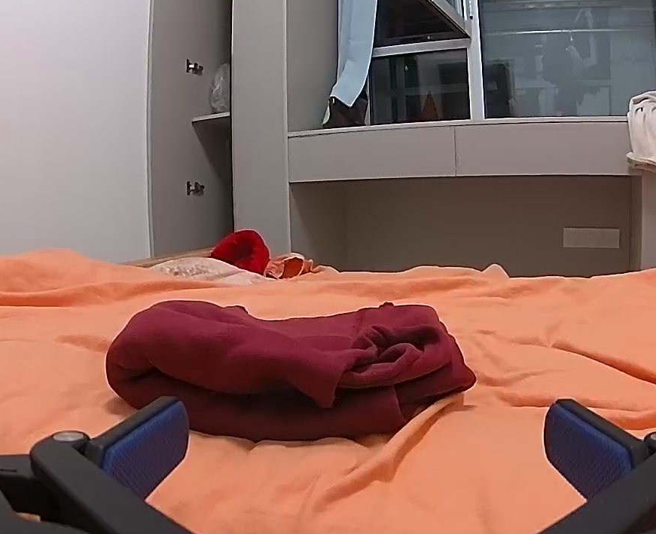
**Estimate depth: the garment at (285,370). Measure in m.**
0.31

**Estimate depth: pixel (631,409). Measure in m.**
0.34

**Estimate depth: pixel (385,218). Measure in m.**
2.50

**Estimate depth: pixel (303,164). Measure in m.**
2.13

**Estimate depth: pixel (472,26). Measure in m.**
2.36

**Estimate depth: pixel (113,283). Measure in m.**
0.78

